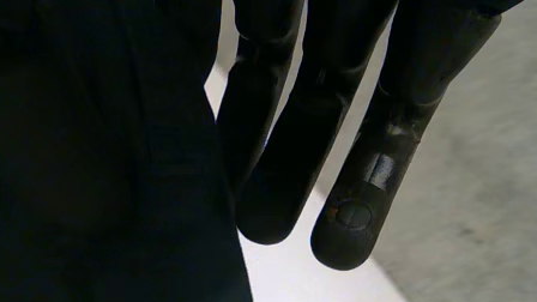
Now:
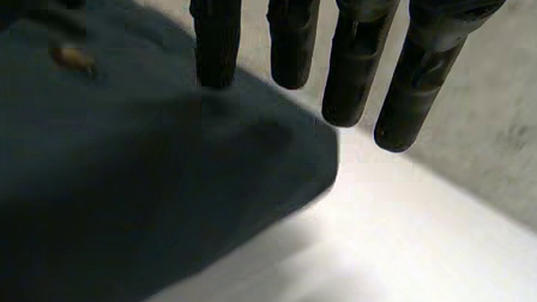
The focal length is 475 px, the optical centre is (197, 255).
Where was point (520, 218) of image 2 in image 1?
[320, 187]
